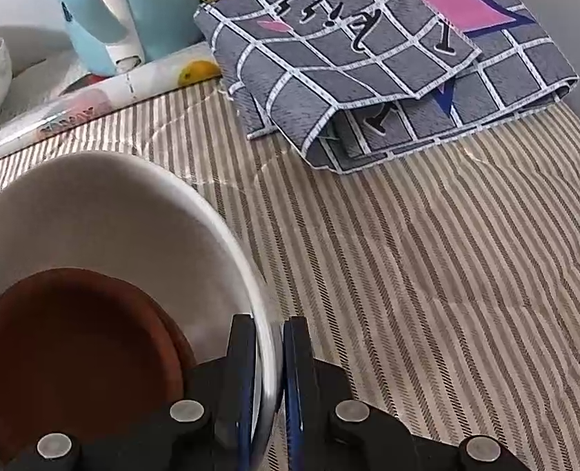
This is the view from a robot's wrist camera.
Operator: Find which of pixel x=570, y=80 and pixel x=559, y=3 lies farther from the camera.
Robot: Pixel x=559, y=3
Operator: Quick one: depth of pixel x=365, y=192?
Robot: 27.2 cm
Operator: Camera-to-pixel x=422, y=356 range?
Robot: 21.2 cm
